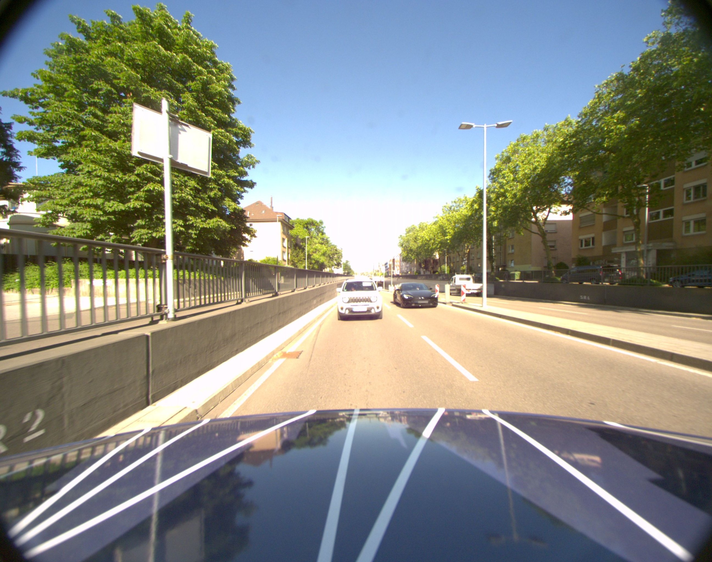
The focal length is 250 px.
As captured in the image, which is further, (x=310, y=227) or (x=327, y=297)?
(x=310, y=227)

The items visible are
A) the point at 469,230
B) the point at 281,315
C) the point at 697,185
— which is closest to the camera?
the point at 281,315

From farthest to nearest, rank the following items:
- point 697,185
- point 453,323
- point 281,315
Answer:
1. point 697,185
2. point 453,323
3. point 281,315

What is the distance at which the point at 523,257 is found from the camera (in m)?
43.0

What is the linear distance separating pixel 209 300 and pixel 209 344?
102 centimetres

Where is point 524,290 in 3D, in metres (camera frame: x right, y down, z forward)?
(14.45, 0.60, 21.56)

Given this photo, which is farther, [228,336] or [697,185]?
[697,185]

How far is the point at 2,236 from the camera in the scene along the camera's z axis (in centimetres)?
2501

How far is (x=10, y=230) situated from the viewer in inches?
962

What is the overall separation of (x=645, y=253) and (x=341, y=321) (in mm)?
29559

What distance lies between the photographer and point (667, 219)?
894 inches

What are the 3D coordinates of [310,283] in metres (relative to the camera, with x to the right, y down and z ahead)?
(-2.63, -0.04, 14.09)

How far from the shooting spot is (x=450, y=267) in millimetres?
75562

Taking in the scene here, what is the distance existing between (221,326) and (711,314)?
1768 centimetres

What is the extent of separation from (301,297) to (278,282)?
1883mm

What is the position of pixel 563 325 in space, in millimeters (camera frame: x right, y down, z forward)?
(6385, 1279, 7748)

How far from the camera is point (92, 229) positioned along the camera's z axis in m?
11.2

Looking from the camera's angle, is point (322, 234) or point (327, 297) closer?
point (327, 297)

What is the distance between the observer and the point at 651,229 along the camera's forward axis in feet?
78.7

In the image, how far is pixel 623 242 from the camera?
26.5 metres

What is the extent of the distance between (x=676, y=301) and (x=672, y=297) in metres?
0.23

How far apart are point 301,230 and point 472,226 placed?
33.3 m

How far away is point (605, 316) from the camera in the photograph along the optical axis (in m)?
11.2
